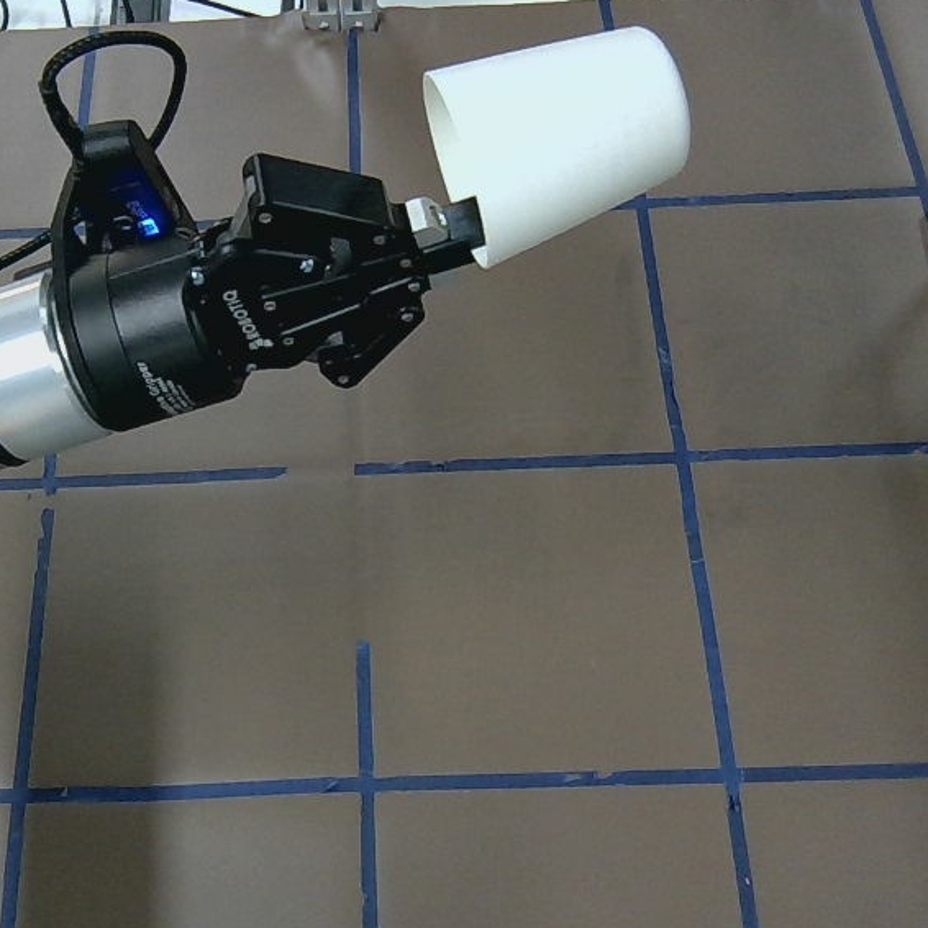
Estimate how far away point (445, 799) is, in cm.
77.8
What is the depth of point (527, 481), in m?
0.87
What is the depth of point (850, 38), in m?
1.03
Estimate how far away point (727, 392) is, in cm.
89.8
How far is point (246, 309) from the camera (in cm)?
47.4
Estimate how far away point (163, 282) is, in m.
0.45
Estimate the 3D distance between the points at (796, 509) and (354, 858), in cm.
41.2
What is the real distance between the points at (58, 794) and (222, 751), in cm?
11.7
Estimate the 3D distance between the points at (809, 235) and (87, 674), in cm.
67.7
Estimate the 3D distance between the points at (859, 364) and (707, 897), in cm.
42.9
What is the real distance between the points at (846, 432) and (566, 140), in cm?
56.5
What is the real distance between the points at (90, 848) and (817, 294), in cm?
70.0
